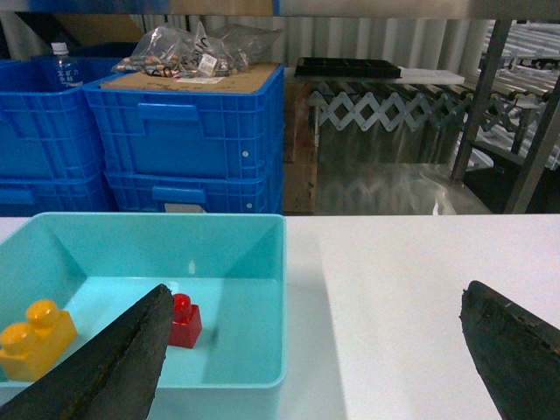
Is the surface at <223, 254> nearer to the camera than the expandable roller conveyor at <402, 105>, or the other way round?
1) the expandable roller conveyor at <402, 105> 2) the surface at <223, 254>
2
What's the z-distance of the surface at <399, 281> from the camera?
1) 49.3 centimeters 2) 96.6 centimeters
1
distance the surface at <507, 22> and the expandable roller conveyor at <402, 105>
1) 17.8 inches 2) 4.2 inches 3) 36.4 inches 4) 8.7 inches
1
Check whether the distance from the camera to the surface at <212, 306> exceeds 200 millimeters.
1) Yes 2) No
1
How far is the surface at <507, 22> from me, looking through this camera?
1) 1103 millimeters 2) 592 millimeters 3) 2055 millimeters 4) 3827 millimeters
1
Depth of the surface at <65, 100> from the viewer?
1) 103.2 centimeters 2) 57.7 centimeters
2
